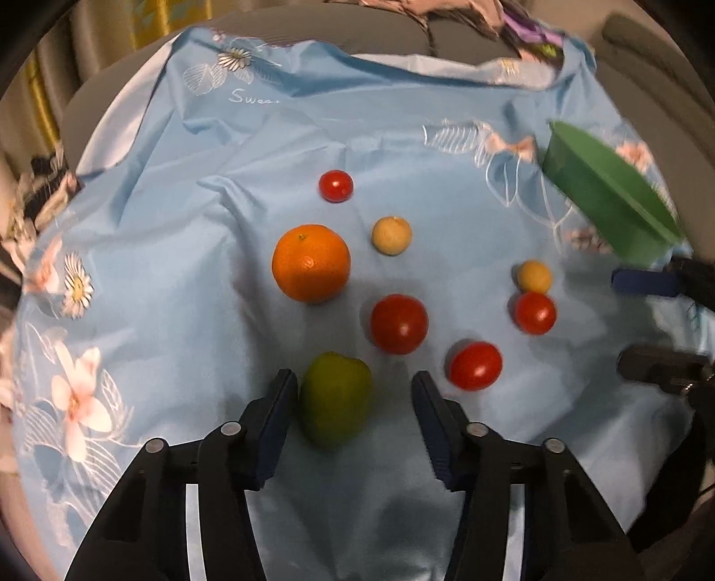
**What's the distance to the green fruit at pixel (335, 397) from the camera position?**
10.8 centimetres

**Verify: the point at (439, 370) has smaller depth from the camera than the point at (404, 166).**
yes

**The blue flowered cloth at pixel (178, 233) is how far from the camera?**
14.9 centimetres

**Compute the norm of the vector from the blue flowered cloth at pixel (178, 233) to the green fruit at pixel (335, 397).**
14.4 centimetres

**Looking at this photo, what's the depth of the point at (189, 281)?**
14.6 centimetres

